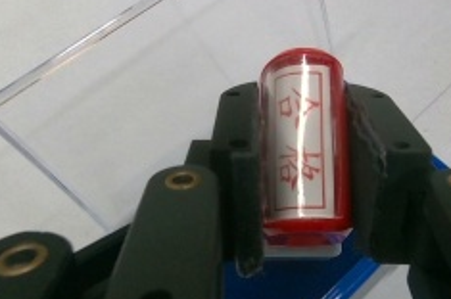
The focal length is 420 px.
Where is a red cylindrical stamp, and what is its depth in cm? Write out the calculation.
Pixel: (302, 87)
Edges: (301, 48), (308, 244)
Apparent size = √((308 - 301)² + (244 - 48)²) = 196 px
Physical size ≈ 4.9 cm
Depth = focal length · physical size / apparent size = 420 · 4.9 / 196 = 10.5 cm
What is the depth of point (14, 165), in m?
0.218
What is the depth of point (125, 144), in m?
0.223
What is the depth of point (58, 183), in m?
0.190
